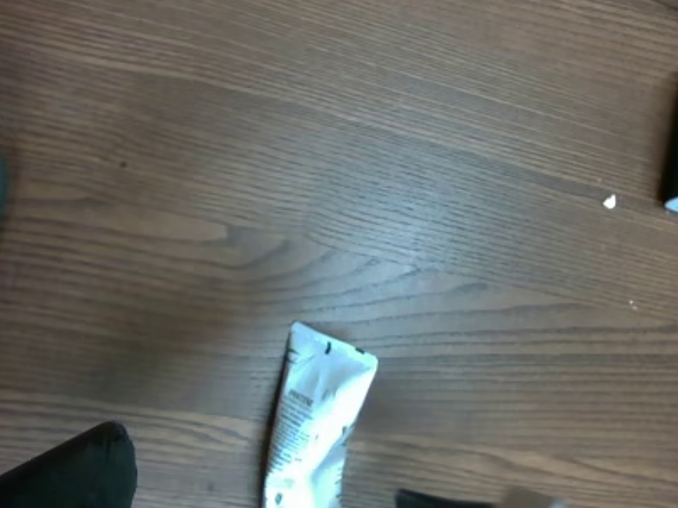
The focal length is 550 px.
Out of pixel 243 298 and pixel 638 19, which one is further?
pixel 638 19

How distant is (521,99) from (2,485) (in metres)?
0.40

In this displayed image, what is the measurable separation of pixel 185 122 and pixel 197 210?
5.6cm

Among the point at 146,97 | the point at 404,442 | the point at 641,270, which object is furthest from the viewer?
the point at 641,270

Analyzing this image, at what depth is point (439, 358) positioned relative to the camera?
39.4cm

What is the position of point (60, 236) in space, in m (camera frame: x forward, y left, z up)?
(0.357, 0.167, 0.011)

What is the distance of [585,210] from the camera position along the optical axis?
41.0cm

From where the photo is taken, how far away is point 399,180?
0.39 m

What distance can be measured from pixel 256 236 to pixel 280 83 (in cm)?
10.3

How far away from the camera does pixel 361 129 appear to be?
38.4 cm

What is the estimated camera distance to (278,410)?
0.36m

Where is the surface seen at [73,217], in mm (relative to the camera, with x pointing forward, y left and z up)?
(358, 159, 22)

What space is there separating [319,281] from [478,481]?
19.3 centimetres

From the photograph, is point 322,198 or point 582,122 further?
point 582,122

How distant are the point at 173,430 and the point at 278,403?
6.9cm

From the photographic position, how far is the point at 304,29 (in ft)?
1.24

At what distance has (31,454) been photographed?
1.166 ft

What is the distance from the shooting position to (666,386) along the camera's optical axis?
1.390 feet

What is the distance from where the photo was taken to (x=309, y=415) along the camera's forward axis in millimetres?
334

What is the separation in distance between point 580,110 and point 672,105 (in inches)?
3.45

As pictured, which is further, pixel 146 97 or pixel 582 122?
pixel 582 122

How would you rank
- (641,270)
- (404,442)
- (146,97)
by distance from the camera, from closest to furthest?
1. (146,97)
2. (404,442)
3. (641,270)

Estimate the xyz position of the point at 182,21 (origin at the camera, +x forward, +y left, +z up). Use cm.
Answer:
(36.6, 9.8, 14.8)
